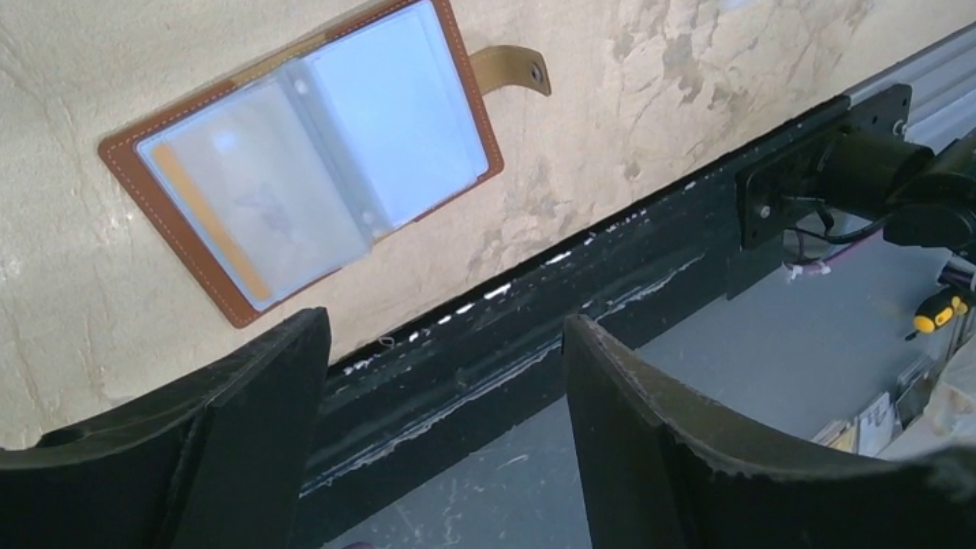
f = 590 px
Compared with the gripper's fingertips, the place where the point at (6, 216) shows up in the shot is higher.
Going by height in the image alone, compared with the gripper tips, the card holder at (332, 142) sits higher.
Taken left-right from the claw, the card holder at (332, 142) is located 5.6 centimeters to the left.
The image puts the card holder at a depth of 26.2 centimeters.
